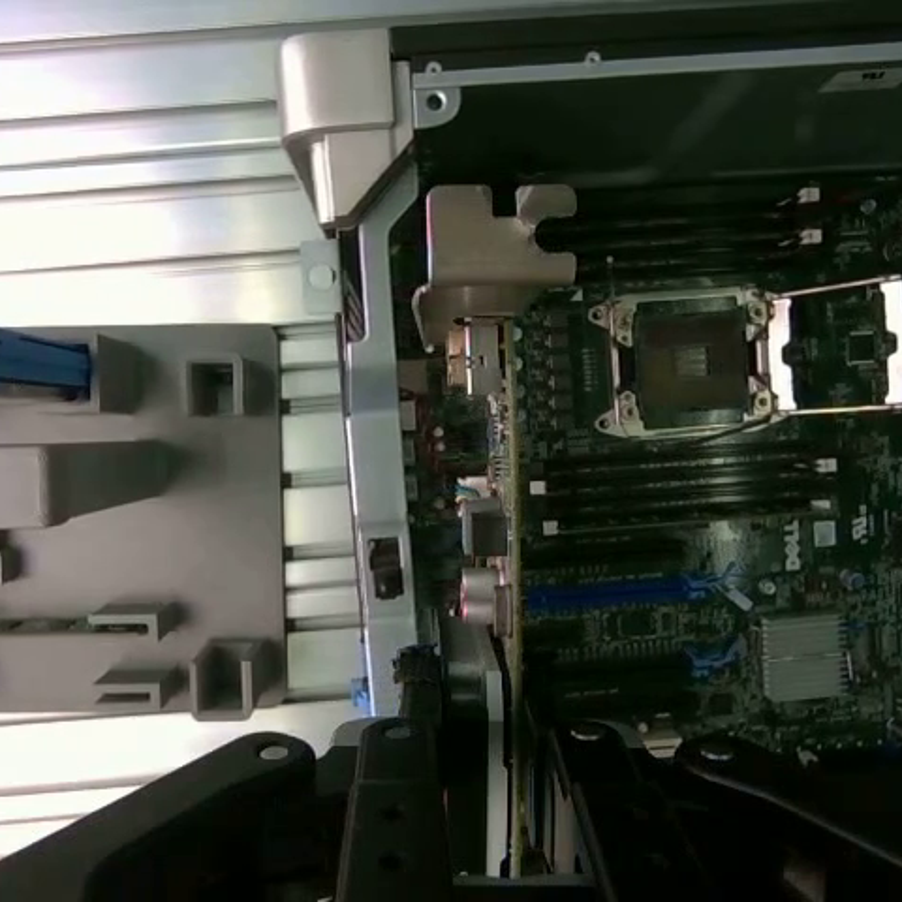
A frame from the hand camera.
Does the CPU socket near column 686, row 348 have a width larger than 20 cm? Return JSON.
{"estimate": false}
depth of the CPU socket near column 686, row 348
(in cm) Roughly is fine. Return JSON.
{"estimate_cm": 38}
